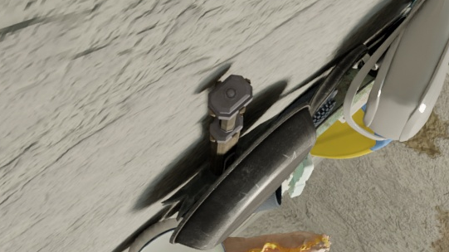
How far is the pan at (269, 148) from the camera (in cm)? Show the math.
Opposite edges: (173, 242), (366, 49)
True size parallel to the image plane ≈ 28.6 cm
Apparent size = √((366 − 173)² + (242 − 49)²) = 273 px
Focal length ≈ 760 px
Depth = focal length × true size ÷ apparent size = 760 × 28.6 ÷ 273 = 79.6 cm
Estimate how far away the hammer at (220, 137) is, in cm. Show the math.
Opposite edges: (247, 78), (168, 215)
True size parallel to the image plane ≈ 13.3 cm
Apparent size = √((247 − 168)² + (215 − 78)²) = 158 px
Depth = focal length × true size ÷ apparent size = 760 × 13.3 ÷ 158 = 64.0 cm
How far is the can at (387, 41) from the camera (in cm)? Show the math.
Opposite edges: (402, 16), (367, 71)
True size parallel to the image plane ≈ 8.5 cm
Apparent size = √((402 − 367)² + (71 − 16)²) = 65 px
Depth = focal length × true size ÷ apparent size = 760 × 8.5 ÷ 65 = 99.4 cm
